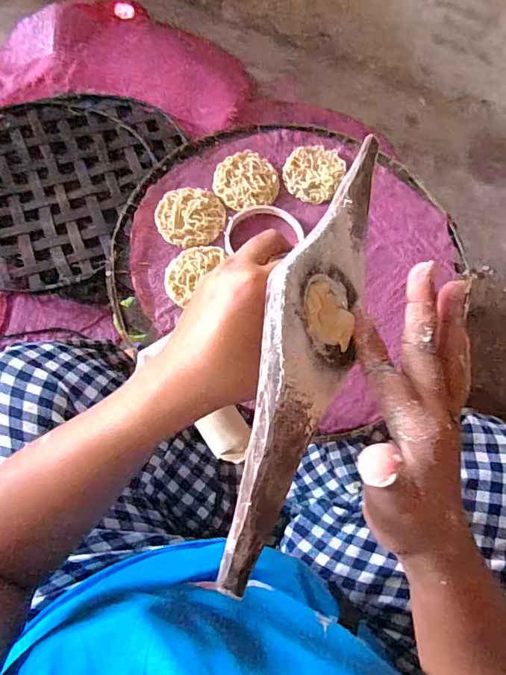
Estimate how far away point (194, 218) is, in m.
0.51
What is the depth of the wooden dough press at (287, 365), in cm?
26.0
